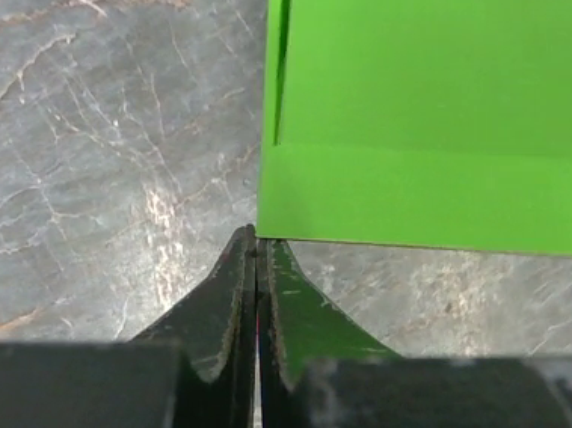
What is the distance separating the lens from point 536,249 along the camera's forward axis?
0.437 ft

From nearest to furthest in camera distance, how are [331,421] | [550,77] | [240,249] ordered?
[331,421], [240,249], [550,77]

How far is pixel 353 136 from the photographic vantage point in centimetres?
14.1

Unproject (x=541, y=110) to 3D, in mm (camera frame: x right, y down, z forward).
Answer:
(63, -26, 147)

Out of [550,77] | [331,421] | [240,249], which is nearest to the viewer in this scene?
[331,421]

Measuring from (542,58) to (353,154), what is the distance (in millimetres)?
64

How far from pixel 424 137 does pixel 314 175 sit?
28 mm

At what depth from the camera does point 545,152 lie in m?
0.14

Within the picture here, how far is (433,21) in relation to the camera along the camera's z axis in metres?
0.17

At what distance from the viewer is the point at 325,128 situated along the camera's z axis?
143 millimetres

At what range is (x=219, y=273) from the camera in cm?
11.5

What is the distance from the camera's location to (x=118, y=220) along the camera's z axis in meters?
0.22

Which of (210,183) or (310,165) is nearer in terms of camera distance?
(310,165)

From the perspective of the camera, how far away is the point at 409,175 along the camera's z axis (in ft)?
0.45

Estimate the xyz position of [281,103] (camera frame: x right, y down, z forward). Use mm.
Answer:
(-1, -31, 162)

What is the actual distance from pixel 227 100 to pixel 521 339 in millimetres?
139

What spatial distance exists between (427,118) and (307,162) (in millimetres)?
32

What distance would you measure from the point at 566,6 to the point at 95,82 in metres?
0.16

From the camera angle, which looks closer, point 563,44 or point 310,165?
point 310,165

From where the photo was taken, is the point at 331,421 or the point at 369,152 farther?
the point at 369,152

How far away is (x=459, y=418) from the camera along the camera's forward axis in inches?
1.29

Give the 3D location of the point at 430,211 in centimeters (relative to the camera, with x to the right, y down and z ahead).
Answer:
(3.3, -0.1, 13.5)
